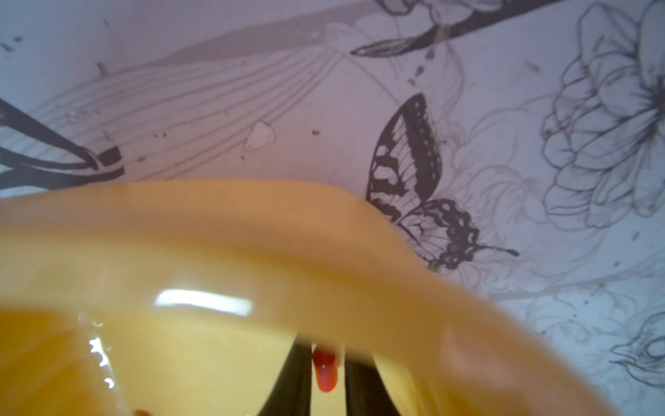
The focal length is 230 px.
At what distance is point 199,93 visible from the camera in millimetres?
75

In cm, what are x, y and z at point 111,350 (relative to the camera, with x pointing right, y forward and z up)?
(-9.8, 10.7, -6.3)

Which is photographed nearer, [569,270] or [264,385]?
[569,270]

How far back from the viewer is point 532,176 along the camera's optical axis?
7.7cm

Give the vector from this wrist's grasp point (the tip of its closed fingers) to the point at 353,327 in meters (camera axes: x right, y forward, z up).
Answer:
(0.008, -0.020, 0.013)

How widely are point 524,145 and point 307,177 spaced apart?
0.070 metres

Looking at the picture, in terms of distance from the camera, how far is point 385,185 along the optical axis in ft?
0.263

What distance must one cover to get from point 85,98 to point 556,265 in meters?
0.173

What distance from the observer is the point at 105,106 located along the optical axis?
0.256 feet

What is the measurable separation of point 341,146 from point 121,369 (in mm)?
140

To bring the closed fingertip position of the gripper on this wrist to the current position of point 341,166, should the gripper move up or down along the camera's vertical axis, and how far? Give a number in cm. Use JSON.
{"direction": "up", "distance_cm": 6.2}

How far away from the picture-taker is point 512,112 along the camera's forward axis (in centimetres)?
7.1

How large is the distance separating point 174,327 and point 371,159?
4.15 inches

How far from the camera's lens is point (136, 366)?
110mm

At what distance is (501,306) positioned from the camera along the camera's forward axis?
92mm

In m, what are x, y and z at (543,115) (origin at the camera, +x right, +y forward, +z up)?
(0.066, 0.071, 0.025)

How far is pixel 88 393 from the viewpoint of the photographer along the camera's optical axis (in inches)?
4.18

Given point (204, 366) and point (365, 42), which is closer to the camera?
point (365, 42)

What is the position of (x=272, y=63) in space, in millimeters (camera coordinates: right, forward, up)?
(-16, 71, 40)

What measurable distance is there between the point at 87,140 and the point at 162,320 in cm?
7.1

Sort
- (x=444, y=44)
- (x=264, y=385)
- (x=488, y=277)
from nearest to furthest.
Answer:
1. (x=444, y=44)
2. (x=488, y=277)
3. (x=264, y=385)

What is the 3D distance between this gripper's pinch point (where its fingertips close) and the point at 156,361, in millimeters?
82

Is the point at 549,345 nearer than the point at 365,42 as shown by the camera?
No

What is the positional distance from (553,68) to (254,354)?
14.3 cm

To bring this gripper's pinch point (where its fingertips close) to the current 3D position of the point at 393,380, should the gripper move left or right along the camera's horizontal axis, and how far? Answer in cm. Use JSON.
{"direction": "right", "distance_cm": 2.8}

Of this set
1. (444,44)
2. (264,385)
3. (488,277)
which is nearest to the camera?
(444,44)

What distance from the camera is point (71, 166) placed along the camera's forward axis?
0.278 feet
